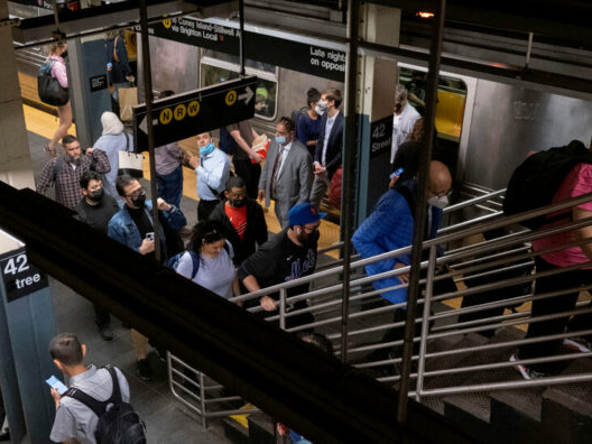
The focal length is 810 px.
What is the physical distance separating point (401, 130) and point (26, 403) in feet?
17.2

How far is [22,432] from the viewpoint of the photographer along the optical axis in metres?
7.25

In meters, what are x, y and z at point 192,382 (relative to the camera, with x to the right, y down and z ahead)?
(-0.93, 1.45, 7.25)

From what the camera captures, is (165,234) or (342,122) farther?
(342,122)

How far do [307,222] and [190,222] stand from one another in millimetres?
4670

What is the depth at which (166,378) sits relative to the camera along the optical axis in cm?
799

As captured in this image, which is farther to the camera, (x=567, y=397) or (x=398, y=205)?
(x=398, y=205)

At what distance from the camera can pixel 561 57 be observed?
23.4ft

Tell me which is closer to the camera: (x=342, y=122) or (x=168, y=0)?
(x=168, y=0)

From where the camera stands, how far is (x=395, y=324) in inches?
206

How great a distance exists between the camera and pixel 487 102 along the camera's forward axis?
8667 millimetres

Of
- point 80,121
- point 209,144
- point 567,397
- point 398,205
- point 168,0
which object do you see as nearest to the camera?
point 567,397

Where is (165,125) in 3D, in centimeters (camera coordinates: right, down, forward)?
(-107, -79, 658)

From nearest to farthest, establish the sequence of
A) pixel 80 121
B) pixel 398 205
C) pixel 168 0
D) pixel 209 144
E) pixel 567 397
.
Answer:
1. pixel 567 397
2. pixel 398 205
3. pixel 168 0
4. pixel 209 144
5. pixel 80 121

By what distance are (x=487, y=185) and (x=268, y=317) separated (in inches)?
140

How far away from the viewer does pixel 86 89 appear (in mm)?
12476

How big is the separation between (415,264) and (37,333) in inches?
217

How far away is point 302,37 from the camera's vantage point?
313 inches

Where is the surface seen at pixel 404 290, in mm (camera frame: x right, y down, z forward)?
(771, 493, 5846)

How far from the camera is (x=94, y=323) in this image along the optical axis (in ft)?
29.1

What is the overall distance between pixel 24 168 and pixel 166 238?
6.55 ft

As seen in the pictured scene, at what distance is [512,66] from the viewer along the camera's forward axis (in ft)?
22.8

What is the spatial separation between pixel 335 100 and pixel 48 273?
705cm
